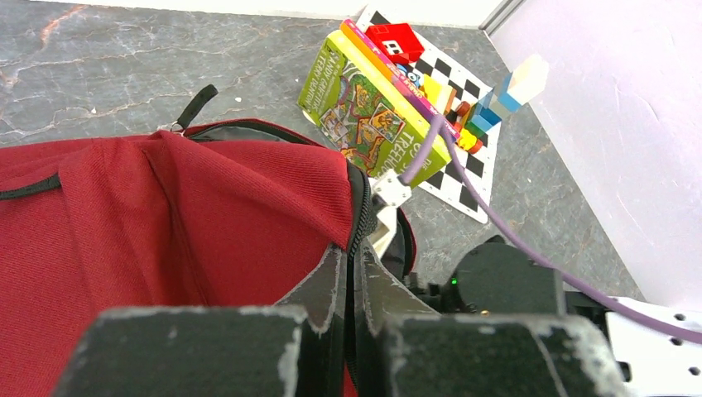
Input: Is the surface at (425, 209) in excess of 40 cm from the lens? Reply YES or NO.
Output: YES
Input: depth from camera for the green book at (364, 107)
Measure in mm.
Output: 425 mm
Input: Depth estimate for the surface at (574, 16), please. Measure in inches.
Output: 28.3 in
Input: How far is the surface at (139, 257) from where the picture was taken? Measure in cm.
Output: 22.9 cm
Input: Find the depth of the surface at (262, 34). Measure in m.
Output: 0.528 m
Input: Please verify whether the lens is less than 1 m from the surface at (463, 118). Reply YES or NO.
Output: YES
